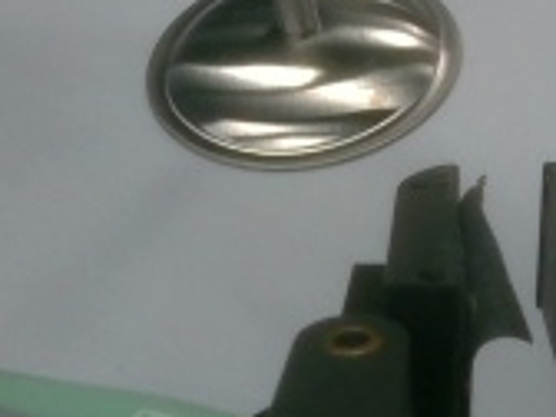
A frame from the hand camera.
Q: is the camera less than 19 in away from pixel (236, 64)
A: Yes
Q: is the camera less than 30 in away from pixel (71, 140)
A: Yes
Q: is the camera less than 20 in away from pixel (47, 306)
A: Yes
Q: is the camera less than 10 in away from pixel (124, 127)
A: No
